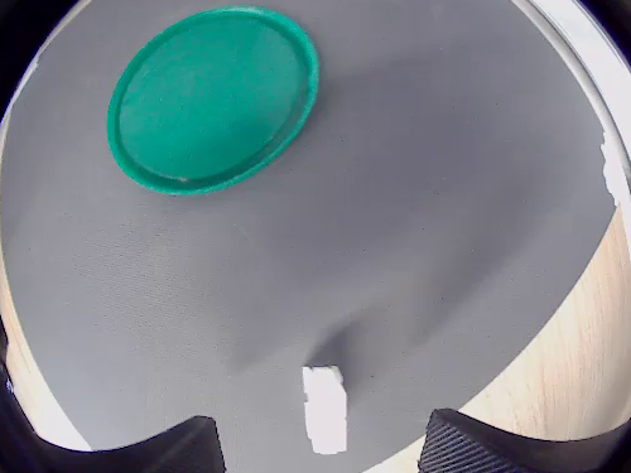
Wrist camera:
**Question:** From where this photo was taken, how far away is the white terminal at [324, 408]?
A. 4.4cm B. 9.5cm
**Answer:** B.

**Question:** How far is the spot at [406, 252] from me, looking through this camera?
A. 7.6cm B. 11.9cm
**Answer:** B.

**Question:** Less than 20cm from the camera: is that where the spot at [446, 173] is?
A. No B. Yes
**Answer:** B.

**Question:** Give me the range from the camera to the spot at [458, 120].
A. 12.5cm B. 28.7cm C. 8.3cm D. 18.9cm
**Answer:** A.

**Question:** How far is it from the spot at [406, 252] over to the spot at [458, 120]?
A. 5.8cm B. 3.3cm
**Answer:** A.

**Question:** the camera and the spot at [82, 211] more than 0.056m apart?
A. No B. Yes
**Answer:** B.

